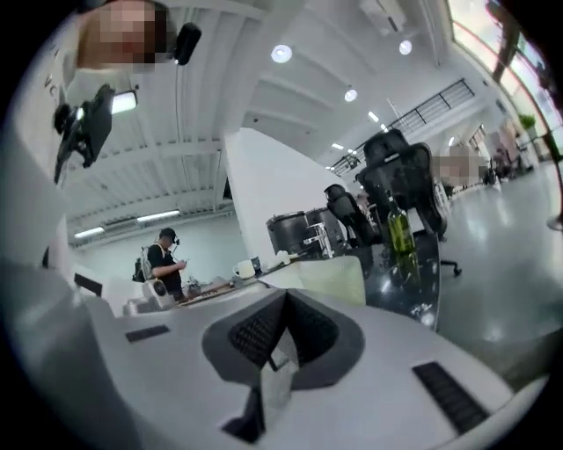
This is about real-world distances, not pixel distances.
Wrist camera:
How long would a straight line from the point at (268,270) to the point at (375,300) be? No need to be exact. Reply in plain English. Straight-line distance, the point at (268,270) to the point at (375,300): 0.64 m.
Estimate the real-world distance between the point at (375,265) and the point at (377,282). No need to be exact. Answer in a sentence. The point at (375,265) and the point at (377,282) sit about 0.11 m from each other.
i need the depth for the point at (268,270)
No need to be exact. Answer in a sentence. The point at (268,270) is at a depth of 0.76 m.
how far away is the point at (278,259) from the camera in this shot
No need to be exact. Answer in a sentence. The range from the camera to the point at (278,259) is 0.80 m.
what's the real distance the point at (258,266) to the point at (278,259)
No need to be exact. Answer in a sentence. The distance of the point at (258,266) from the point at (278,259) is about 0.14 m.
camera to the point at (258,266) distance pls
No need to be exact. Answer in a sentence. From the viewpoint of this photo, the point at (258,266) is 0.82 m away.
